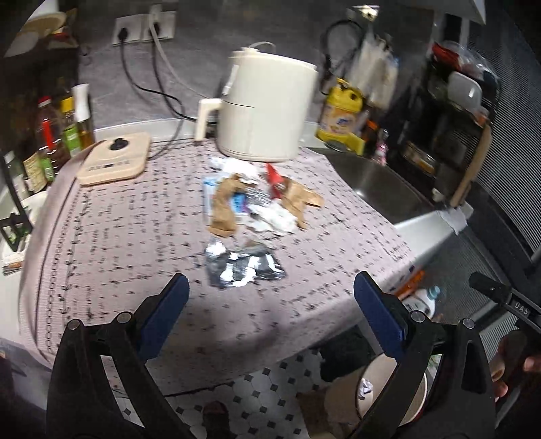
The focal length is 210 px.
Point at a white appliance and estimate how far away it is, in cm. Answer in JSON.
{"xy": [263, 104], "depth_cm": 38.1}
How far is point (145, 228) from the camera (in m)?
0.273
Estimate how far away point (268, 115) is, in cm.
39.8
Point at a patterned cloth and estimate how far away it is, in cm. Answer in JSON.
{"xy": [121, 238], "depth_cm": 24.7}
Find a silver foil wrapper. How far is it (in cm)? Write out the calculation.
Position in the image: (250, 262)
Edges: (206, 264), (275, 258)
Span in pixels = √((275 - 206)² + (264 - 258)²) = 69 px
True span ≈ 9.1 cm
Distance = focal length · true span / span in pixels = 210 · 9.1 / 69 = 27.7 cm
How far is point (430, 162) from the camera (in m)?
0.536
